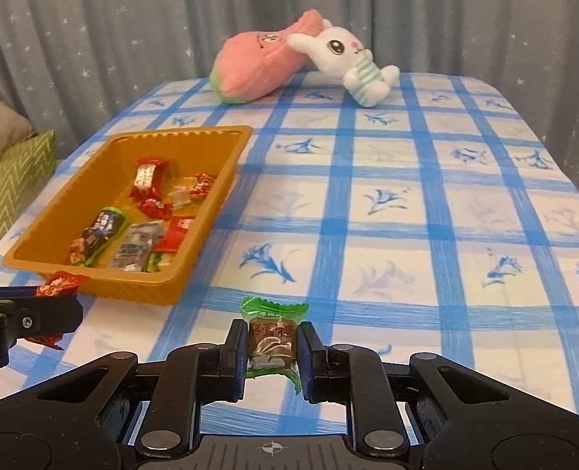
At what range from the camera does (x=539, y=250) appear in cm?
34.7

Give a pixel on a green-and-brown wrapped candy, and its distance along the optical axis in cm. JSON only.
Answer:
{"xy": [273, 335], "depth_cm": 13.2}

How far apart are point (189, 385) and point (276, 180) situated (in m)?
0.424

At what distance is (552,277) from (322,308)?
0.240 m

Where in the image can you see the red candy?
[57, 283]

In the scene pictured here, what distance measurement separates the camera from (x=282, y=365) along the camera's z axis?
0.125m

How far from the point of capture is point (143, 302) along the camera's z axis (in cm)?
33.9

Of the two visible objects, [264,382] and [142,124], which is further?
[142,124]

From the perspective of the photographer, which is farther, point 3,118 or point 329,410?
point 3,118

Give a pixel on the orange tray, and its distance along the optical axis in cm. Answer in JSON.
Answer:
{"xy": [196, 238], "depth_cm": 31.4}

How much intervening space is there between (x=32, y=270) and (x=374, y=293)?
321 millimetres

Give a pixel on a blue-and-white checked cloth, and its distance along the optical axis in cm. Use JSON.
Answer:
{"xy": [425, 213], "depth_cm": 41.0}

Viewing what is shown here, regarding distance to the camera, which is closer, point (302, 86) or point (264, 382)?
point (264, 382)

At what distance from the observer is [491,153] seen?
19.46 inches

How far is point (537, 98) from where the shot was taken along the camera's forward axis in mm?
778

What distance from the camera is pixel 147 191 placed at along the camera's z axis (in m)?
0.466

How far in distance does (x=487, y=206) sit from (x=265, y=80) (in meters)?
0.440

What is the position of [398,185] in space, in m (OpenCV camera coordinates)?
(0.135, -0.061, 0.454)

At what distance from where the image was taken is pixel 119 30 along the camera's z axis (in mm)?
851

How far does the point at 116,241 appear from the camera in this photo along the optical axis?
0.417 meters

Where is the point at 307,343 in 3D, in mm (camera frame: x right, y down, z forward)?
(6, 32, 111)
